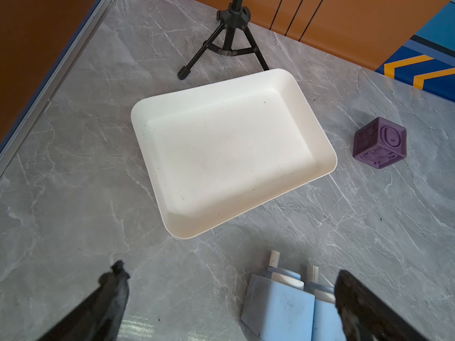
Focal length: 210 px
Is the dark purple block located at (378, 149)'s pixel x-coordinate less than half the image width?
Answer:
no
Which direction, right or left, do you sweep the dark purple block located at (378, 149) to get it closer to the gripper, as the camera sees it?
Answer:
left
